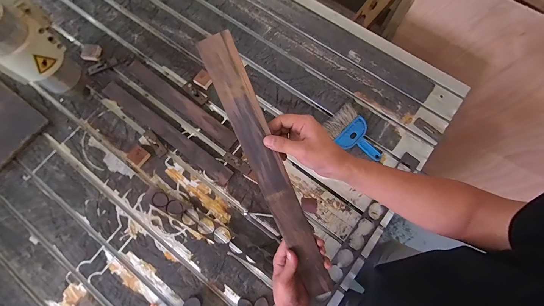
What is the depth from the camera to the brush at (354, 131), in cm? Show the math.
Edge pixels: (335, 112), (379, 161)
Actual size across the line of sight ≈ 19.9 cm
Size in pixels = √((379 - 335)² + (161 - 112)²) = 66 px
Focal length ≈ 250 px
Distance from the camera = focal length × actual size / size in pixels = 250 × 19.9 / 66 = 75.4 cm
